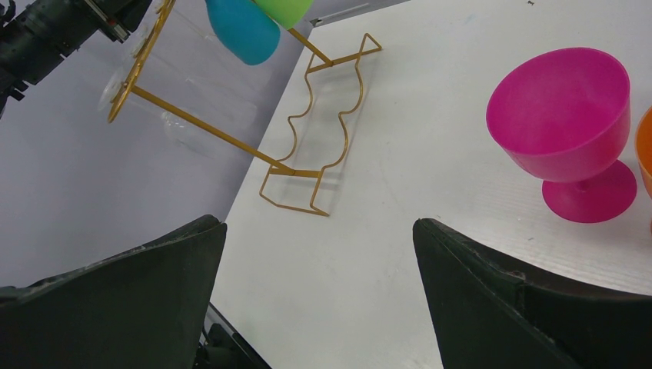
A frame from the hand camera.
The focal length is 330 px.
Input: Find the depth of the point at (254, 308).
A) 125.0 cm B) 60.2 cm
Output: B
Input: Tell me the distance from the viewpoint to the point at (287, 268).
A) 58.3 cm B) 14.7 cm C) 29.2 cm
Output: A
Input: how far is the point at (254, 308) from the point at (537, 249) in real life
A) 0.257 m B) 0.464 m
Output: B
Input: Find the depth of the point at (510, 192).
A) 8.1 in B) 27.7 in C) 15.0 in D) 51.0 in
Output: C
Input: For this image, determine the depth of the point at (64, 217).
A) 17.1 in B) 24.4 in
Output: B
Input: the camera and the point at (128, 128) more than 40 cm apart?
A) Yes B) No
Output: A
